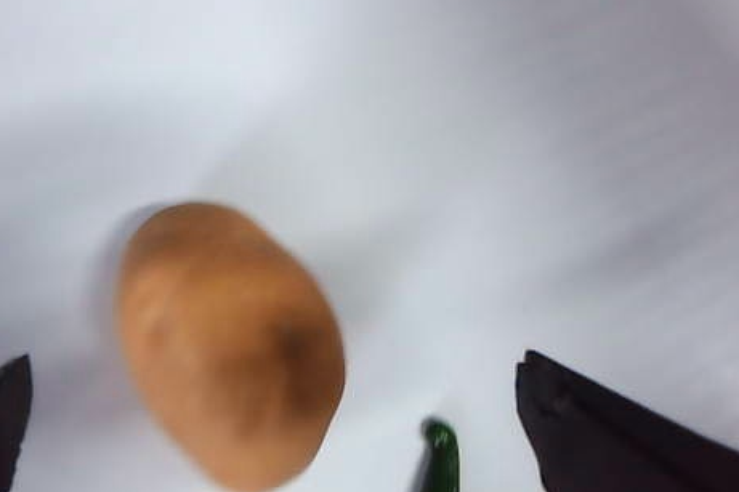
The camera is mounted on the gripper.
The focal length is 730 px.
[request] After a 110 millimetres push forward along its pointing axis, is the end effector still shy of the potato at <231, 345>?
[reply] no
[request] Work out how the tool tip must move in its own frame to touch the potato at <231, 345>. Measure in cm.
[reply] left: 1.3 centimetres; down: 2.9 centimetres; forward: 6.4 centimetres
